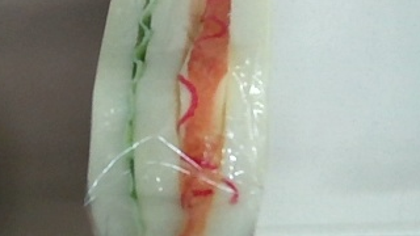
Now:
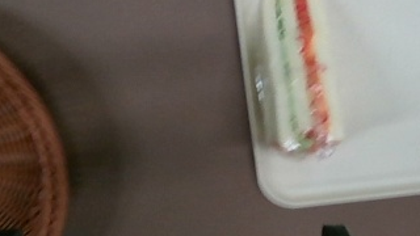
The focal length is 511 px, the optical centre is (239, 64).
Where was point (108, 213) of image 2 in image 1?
out of view
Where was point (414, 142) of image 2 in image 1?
[391, 185]
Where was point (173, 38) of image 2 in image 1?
[69, 14]
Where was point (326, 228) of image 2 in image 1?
on the gripper
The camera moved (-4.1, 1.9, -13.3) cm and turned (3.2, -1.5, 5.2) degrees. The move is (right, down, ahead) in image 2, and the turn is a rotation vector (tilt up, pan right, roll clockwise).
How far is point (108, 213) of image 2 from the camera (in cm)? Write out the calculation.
Match in image 1: out of view, so can't triangulate
Estimated depth ≈ 49.6 cm
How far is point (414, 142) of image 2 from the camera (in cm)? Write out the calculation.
Match in image 1: (391, 185)
Lens distortion: small
With the camera's turn undone = (391, 185) rotated by (-3.2, 1.5, -5.2) degrees = (420, 201)
Parallax in y = 201 − 142 = 59 px
Pixels from centre = 201 − 64 = 137 px
Depth = (focal length × move down − pixels from centre × move ahead) ÷ parallax = (511 × 1.9 − 137 × (-13.3)) ÷ 59 = (970.9 − (-1822.1)) ÷ 59 = 2793 ÷ 59 = 47.3 cm
